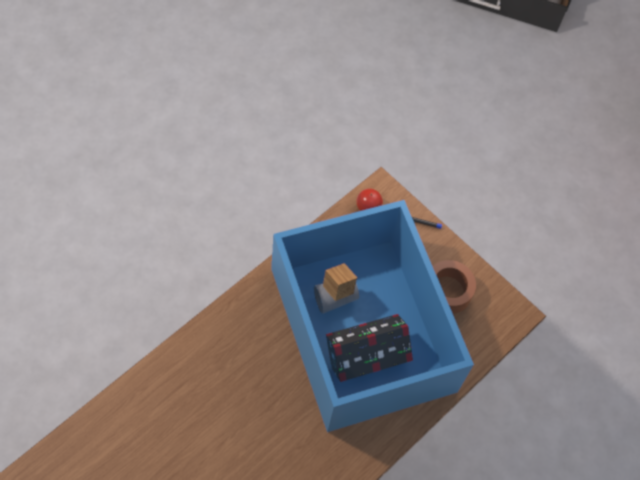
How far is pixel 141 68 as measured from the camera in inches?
133.71

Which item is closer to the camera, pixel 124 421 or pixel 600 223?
pixel 124 421

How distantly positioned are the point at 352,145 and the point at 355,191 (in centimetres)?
95.4

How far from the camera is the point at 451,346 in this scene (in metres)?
2.075

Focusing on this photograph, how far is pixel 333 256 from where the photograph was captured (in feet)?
7.495

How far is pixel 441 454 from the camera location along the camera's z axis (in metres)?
2.842

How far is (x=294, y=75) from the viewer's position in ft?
11.245

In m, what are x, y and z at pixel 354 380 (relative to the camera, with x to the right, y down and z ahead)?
(0.075, 0.304, 2.152)

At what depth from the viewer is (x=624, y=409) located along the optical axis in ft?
9.657

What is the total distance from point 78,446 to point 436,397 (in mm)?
759

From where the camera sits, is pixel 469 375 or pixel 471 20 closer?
pixel 469 375

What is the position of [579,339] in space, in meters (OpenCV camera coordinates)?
(0.793, 0.304, 3.039)

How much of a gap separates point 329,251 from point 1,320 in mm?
1200

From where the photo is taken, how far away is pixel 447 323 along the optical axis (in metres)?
2.062

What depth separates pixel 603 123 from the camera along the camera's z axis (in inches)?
134.79

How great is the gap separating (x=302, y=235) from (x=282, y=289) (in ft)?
0.447

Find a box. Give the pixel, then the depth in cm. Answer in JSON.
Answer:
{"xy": [369, 347], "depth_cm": 209.6}

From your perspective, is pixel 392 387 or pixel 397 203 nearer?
pixel 392 387
